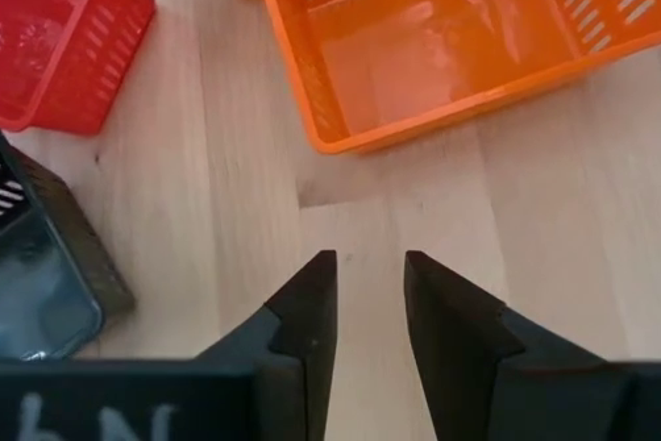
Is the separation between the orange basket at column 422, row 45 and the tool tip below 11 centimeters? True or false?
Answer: false
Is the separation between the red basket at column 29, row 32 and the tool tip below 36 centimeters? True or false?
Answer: true
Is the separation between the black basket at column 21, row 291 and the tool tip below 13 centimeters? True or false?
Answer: false
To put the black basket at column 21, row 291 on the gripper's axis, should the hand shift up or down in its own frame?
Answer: down
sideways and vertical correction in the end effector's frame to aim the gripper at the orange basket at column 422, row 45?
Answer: 3.4 centimeters to the right, then 5.5 centimeters up
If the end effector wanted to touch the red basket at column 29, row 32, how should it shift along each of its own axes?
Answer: 18.9 centimeters to the left, then 6.3 centimeters up, then 16.9 centimeters forward
